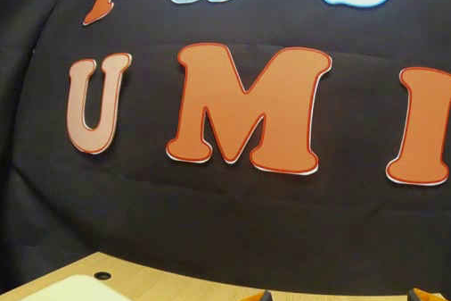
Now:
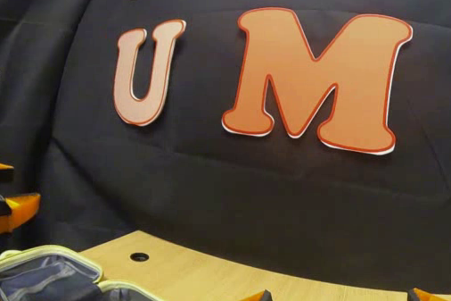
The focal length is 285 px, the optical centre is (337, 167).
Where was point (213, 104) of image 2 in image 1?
[158, 133]
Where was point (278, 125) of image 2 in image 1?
[216, 152]
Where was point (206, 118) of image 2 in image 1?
[152, 146]
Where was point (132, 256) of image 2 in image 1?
[96, 275]
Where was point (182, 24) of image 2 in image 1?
[128, 57]
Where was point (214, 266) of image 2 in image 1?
[169, 283]
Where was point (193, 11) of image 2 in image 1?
[139, 42]
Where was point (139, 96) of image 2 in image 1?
[91, 125]
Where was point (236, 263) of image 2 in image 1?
[189, 277]
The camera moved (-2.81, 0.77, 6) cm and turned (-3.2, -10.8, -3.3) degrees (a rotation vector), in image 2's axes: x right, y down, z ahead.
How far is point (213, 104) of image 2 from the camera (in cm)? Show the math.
Match in image 1: (158, 133)
Lens distortion: too large to triangulate
Estimated depth ~ 49.2 cm
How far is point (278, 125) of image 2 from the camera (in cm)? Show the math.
Match in image 1: (216, 152)
Lens distortion: too large to triangulate
Estimated depth ~ 47.9 cm
